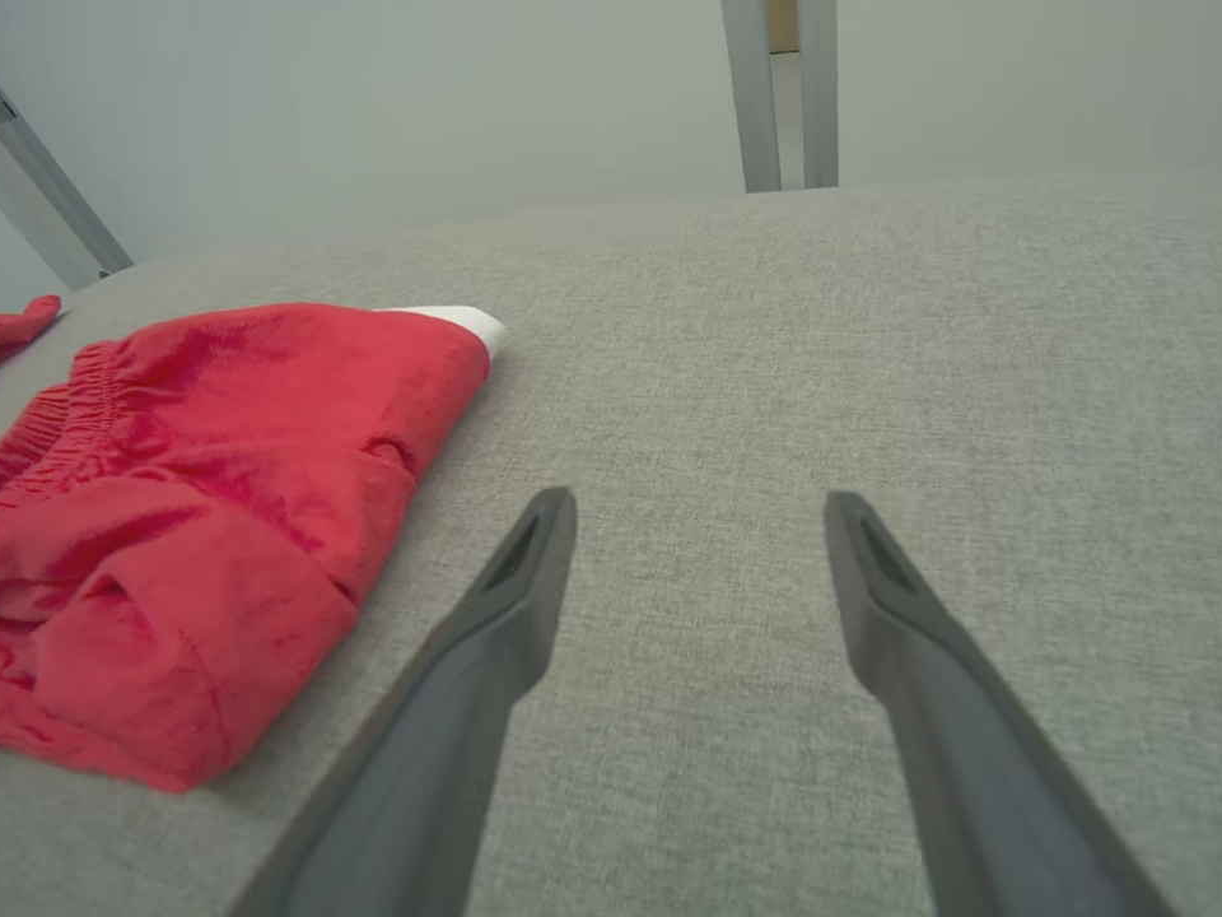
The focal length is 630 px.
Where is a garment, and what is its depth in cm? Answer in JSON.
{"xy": [171, 520], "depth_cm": 15.7}
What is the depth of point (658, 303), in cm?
26.1
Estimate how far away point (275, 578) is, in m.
0.150
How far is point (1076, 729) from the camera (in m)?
0.122
